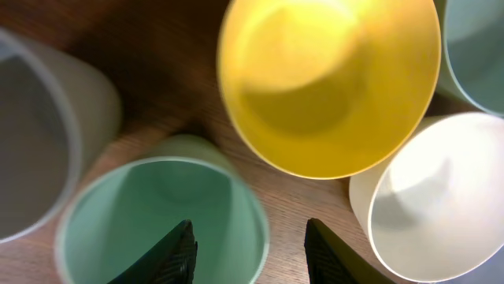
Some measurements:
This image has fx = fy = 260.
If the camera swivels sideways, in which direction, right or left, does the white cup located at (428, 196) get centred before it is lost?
Right

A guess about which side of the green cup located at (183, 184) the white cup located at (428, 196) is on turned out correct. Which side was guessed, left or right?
Right

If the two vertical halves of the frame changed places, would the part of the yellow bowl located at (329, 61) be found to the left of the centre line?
Yes

